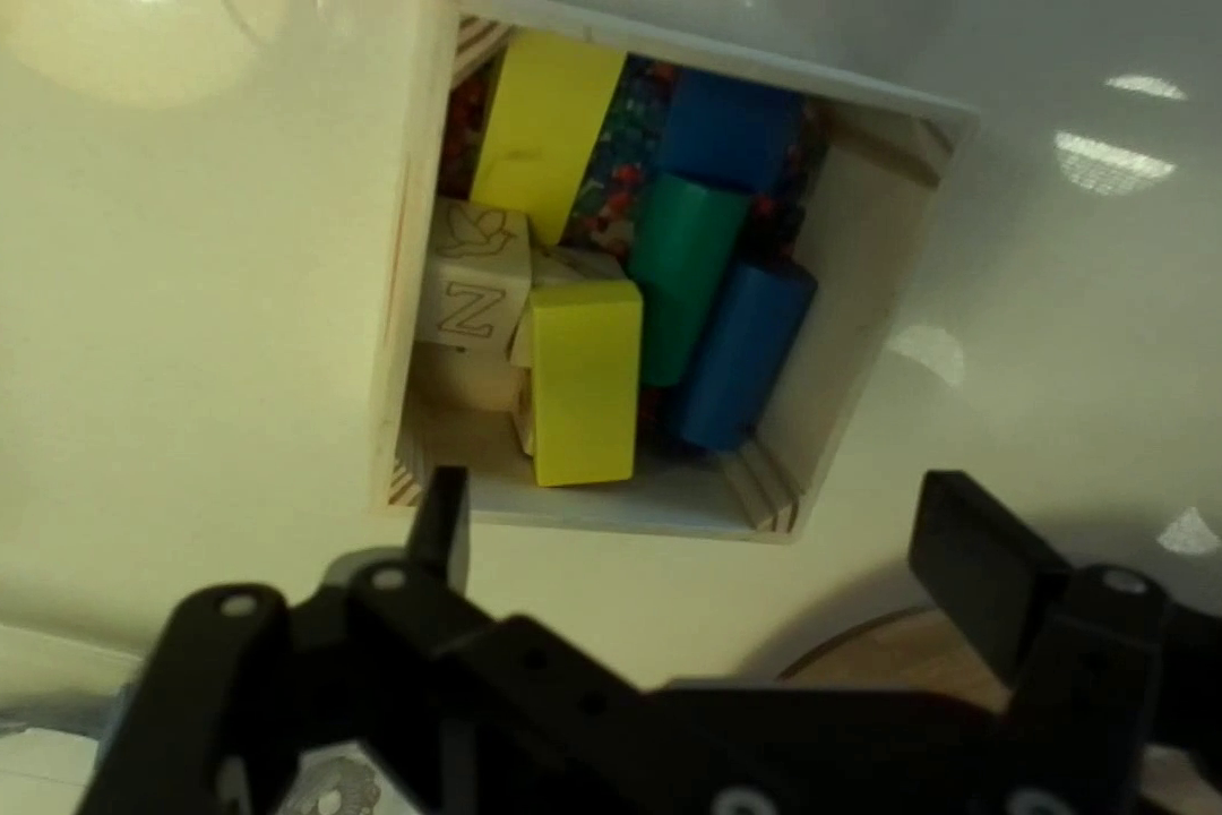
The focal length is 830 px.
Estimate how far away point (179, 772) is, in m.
0.080
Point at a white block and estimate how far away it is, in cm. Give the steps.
Location: (480, 269)
Edges: (465, 347), (489, 209)
Span in the image = sqrt((489 - 465)**2 + (347 - 209)**2) = 140 px
Real span ~ 3.9 cm
Distance = focal length * real span / span in the image = 830 * 3.9 / 140 = 23.1 cm
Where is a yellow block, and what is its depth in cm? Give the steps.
Location: (560, 71)
Edges: (490, 114), (590, 150)
Span in the image = sqrt((590 - 490)**2 + (150 - 114)**2) = 106 px
Real span ~ 2.9 cm
Distance = focal length * real span / span in the image = 830 * 2.9 / 106 = 22.7 cm
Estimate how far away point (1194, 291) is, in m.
0.308
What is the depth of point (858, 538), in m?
0.344
